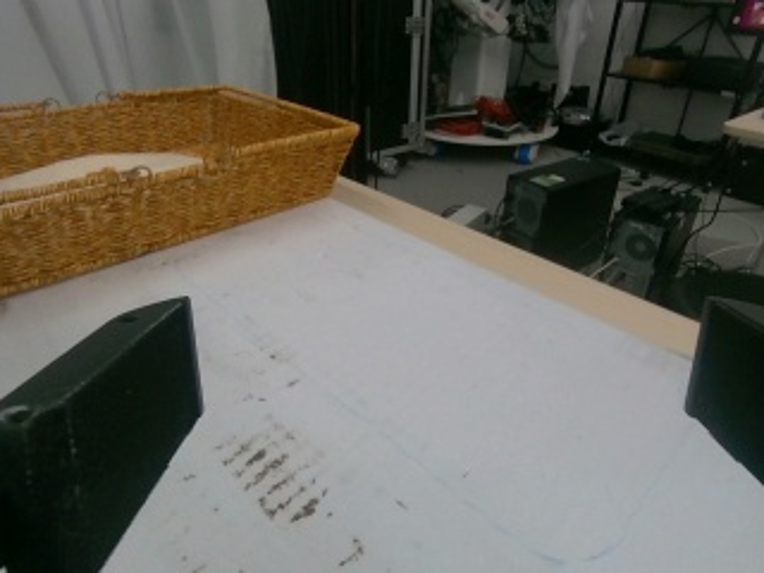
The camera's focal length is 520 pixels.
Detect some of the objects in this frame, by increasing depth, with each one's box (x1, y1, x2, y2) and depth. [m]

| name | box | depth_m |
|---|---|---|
| black computer tower | [606, 189, 702, 301] | 1.409 |
| black curtain | [267, 0, 368, 181] | 1.430 |
| black computer tower | [499, 158, 621, 270] | 1.600 |

